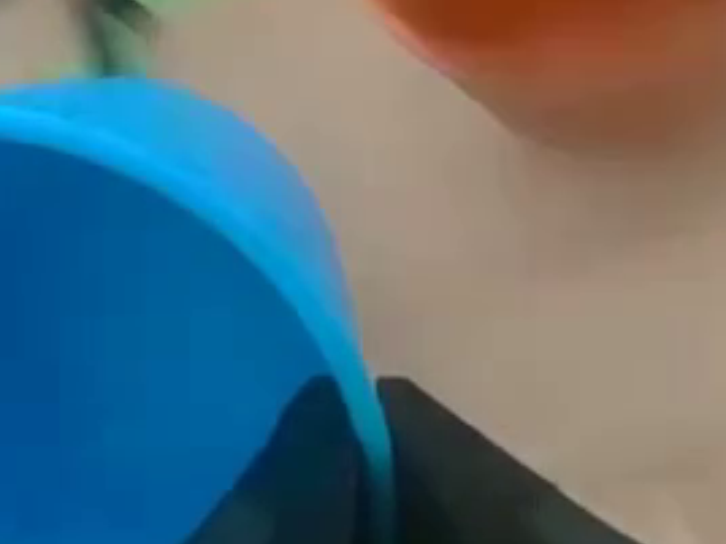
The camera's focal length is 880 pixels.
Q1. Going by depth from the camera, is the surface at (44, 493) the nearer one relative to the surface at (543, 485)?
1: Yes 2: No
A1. 2

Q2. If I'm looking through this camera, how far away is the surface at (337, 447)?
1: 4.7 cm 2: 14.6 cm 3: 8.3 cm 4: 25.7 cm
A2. 3

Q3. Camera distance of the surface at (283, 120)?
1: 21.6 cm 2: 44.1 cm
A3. 2

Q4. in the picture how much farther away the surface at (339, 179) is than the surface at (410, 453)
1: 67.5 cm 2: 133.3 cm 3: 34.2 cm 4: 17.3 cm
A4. 3

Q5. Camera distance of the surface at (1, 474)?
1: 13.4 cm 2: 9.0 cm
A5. 1

